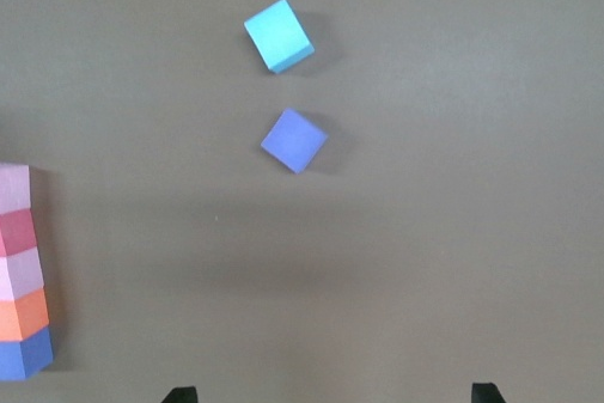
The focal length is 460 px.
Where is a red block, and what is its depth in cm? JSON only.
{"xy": [8, 234], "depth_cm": 62.9}
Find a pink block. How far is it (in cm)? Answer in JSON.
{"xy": [6, 191], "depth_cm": 62.1}
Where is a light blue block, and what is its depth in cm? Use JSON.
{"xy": [276, 34], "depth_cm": 55.9}
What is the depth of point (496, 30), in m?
0.608
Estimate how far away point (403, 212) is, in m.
0.661
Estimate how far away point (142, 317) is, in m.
0.703
